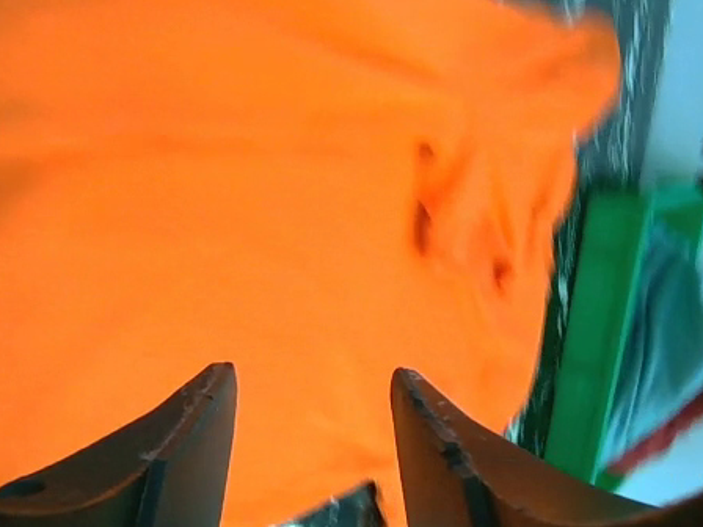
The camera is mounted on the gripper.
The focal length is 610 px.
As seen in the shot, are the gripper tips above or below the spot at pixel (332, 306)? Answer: below
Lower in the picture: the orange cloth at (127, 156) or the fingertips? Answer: the fingertips
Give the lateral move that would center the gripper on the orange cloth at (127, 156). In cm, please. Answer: left: 7.4
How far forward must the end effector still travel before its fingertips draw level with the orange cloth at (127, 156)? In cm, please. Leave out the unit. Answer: 11.6
